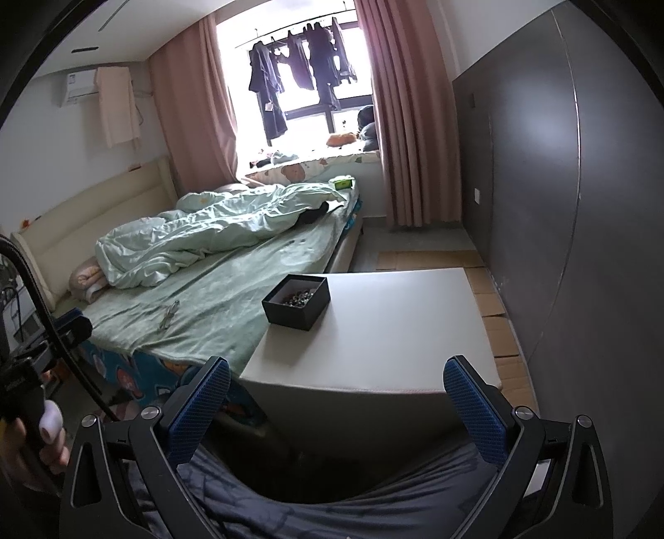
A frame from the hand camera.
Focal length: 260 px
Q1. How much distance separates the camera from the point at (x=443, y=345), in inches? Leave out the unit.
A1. 15.9

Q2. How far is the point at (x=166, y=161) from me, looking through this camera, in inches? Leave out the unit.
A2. 79.0

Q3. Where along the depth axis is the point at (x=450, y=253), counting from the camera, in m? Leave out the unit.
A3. 1.529

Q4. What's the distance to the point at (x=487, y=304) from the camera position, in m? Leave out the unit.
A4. 1.060

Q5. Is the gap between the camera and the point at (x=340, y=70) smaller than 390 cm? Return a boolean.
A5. true

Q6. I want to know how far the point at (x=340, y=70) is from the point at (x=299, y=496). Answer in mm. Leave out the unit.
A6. 2735

